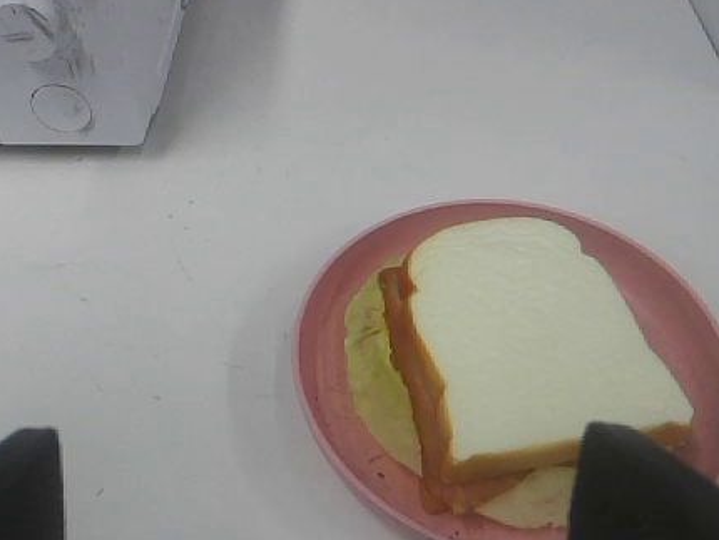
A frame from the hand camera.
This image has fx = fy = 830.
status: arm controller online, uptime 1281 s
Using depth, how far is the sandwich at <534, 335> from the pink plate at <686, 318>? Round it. 9 cm
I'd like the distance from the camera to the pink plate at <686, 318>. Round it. 43 cm
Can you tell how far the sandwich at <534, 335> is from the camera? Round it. 39 cm
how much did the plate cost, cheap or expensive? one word unknown
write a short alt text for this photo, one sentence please a sandwich on white bread sits on a round pink plate on a white surface, with part of a metallic box in the corner.
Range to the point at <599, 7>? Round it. 67 cm
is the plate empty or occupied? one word occupied
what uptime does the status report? 1281 s
